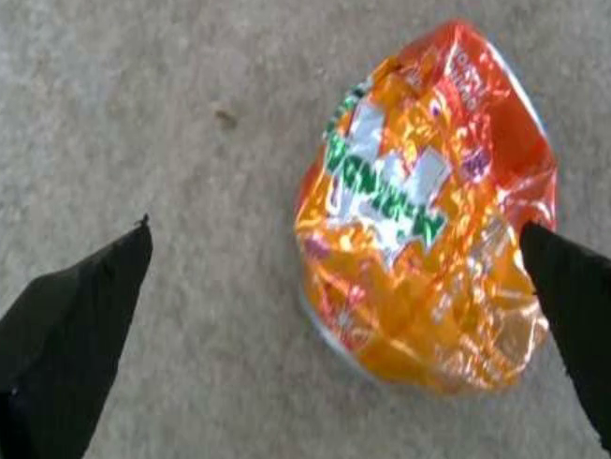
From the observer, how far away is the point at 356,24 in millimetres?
194

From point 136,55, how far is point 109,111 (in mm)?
23

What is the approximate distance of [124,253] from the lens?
0.357 ft

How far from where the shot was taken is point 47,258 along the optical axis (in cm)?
21.4

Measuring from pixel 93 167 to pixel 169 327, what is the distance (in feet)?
0.22

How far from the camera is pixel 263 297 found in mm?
196

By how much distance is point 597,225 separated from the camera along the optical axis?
0.18m

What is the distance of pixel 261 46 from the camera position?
0.20 metres

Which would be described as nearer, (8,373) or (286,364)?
(8,373)

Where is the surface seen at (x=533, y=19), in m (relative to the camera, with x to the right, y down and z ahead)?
(0.092, -0.063, 0.183)

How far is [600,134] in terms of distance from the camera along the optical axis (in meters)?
0.18

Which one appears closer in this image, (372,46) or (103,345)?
(103,345)

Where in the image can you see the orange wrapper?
(422, 244)

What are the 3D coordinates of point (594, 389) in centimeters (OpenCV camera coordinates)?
(6.1, 2.5, 9.5)

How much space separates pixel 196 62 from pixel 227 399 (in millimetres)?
113

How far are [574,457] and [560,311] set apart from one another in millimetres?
98

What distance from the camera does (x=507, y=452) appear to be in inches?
7.08

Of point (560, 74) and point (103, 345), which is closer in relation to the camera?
point (103, 345)
